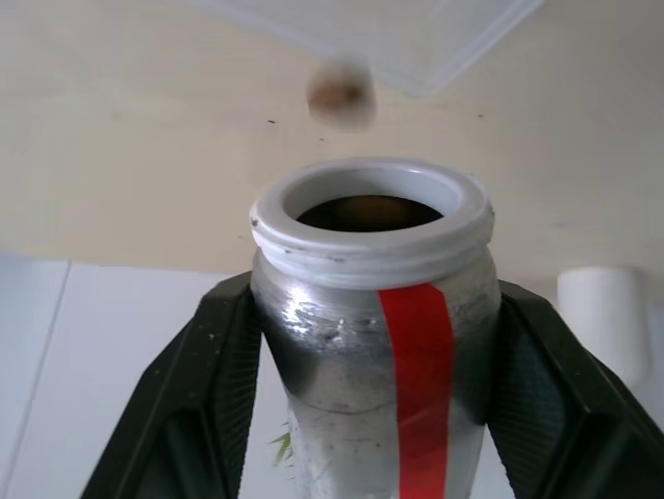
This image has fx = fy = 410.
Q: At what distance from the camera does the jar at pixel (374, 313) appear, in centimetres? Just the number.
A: 6.4
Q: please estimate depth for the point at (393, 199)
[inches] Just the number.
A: 3.3
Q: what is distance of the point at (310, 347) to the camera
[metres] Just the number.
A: 0.071
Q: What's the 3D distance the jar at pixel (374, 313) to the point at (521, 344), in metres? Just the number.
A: 0.028
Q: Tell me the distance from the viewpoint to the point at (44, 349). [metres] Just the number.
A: 0.662
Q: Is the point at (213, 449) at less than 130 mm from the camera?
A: Yes.
